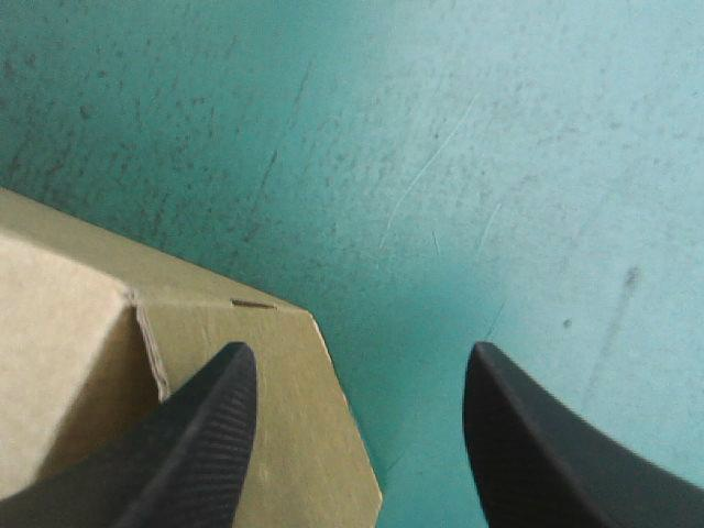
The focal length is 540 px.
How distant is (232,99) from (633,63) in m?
0.206

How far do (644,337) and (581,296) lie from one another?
0.034 m

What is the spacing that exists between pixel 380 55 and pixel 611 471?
0.829 ft

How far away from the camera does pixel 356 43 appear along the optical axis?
29.2 cm

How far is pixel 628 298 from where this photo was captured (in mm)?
265

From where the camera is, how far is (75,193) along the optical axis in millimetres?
317

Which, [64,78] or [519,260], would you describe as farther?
[64,78]

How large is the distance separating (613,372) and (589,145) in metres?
0.111

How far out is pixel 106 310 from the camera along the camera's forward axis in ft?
0.409

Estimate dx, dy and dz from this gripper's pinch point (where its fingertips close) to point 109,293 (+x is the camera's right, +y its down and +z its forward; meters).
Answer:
(-0.057, -0.020, 0.003)

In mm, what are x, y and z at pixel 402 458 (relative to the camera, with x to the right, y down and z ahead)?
(26, 113, 281)

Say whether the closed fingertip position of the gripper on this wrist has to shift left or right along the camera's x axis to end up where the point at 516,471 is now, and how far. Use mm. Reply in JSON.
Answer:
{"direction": "right", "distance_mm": 26}

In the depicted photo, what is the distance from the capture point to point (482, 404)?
0.106 meters

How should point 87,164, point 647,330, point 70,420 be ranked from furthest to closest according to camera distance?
point 87,164 → point 647,330 → point 70,420

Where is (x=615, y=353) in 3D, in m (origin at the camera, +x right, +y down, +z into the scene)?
(0.128, 0.056, 0.265)

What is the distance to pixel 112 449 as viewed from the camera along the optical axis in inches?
3.06

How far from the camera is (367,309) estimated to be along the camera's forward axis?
287 mm

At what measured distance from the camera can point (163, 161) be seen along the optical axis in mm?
308

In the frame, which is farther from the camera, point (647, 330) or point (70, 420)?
point (647, 330)

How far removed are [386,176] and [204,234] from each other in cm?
10.7

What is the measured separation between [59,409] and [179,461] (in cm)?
6.1

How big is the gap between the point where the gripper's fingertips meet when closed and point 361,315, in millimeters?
165

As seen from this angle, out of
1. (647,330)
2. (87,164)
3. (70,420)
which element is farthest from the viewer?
(87,164)

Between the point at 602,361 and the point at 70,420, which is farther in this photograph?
the point at 602,361

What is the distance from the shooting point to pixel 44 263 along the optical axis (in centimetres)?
12.9

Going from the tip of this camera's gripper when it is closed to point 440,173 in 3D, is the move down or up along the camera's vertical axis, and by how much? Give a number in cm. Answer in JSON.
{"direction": "up", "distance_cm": 6.6}

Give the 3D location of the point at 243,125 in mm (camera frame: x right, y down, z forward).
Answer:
(-59, -62, 301)
